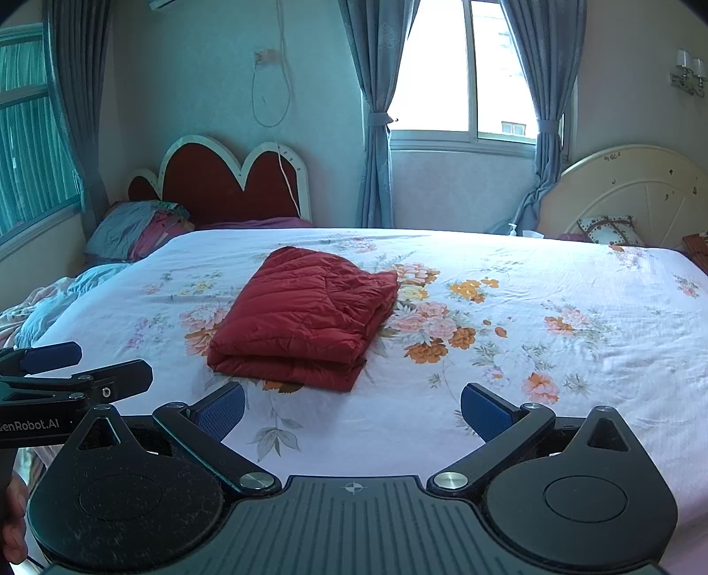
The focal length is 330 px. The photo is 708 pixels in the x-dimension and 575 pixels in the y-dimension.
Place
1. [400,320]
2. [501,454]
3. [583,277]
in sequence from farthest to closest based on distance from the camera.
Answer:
[583,277] → [400,320] → [501,454]

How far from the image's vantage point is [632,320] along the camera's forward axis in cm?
48.7

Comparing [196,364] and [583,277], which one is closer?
[196,364]

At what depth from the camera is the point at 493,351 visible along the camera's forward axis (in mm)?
466

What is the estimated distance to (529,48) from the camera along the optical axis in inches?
41.50

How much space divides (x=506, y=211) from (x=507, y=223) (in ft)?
0.224

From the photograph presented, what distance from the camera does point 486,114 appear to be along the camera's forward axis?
55.93 inches

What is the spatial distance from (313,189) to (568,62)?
5.172 feet

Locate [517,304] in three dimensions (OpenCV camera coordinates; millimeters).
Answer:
(314, -4, 571)

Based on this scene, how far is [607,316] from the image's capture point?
1.677ft

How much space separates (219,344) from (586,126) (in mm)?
1939

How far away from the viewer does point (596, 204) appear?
1.384 metres

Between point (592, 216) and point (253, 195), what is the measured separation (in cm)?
191.7

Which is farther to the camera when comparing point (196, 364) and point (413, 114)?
point (413, 114)

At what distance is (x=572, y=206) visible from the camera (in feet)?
4.695

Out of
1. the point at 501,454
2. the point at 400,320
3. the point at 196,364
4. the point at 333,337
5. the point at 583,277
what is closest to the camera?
the point at 501,454

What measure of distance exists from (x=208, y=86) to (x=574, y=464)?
2.139 m

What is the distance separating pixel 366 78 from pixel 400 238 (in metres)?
0.956

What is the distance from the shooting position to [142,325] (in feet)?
1.828

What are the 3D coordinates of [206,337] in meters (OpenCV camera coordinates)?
(-0.248, 0.053, 0.524)

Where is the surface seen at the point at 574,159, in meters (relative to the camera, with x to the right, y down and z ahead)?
(1.203, -0.797, 1.362)

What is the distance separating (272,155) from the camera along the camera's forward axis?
1.620 meters
